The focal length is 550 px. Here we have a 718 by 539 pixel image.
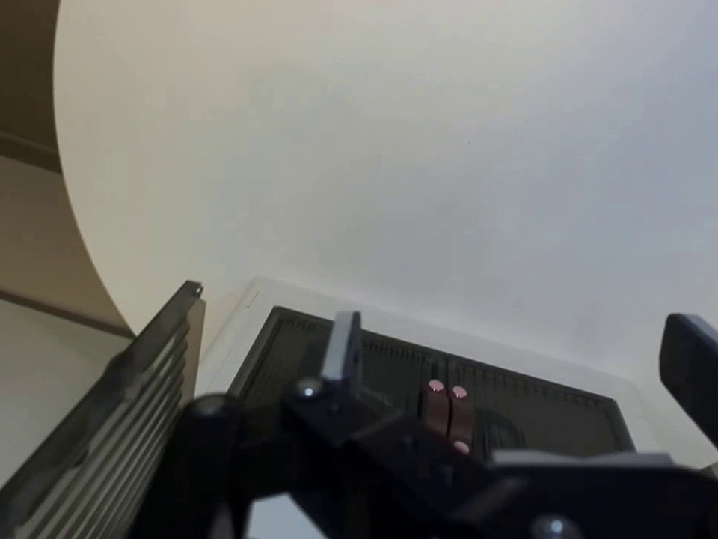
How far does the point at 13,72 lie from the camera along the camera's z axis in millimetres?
1313

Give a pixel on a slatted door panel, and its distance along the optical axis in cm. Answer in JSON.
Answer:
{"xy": [114, 427], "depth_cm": 22.4}

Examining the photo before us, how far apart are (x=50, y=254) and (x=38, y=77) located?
1.618 ft

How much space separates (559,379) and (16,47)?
4.398 ft

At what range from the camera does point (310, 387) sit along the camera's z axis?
11.5 centimetres

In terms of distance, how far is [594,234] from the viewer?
21.95 inches

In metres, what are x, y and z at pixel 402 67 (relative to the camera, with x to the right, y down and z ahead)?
(0.041, -0.191, 0.516)

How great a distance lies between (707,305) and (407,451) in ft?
2.007

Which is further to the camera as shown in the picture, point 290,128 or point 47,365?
point 47,365

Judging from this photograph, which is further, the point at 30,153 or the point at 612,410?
the point at 30,153

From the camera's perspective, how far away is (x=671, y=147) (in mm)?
506

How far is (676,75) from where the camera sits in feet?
1.568

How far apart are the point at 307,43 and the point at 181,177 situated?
0.198 m

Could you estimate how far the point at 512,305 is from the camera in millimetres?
612

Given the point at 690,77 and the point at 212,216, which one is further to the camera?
the point at 212,216

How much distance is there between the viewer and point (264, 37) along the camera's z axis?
52.5 centimetres

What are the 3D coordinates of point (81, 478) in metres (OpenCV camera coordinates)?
(-0.100, 0.076, 0.208)

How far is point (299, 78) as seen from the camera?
1.762 ft
